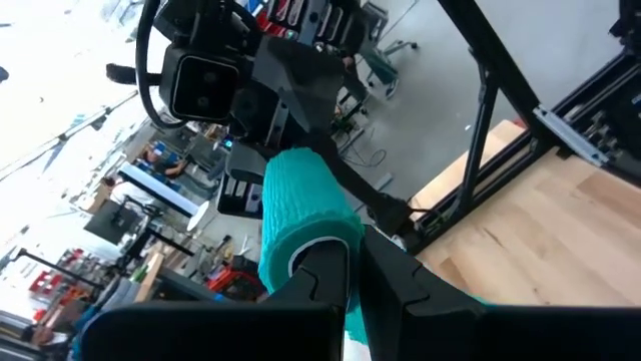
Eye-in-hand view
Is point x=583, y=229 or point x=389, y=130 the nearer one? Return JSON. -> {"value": "point x=583, y=229"}
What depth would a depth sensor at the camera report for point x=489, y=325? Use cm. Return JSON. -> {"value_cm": 3.6}
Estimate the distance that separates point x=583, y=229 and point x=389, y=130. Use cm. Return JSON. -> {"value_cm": 241.0}
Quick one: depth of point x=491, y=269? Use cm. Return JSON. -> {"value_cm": 62.7}
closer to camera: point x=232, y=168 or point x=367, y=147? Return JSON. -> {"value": "point x=232, y=168"}
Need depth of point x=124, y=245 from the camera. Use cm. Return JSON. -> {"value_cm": 348.8}
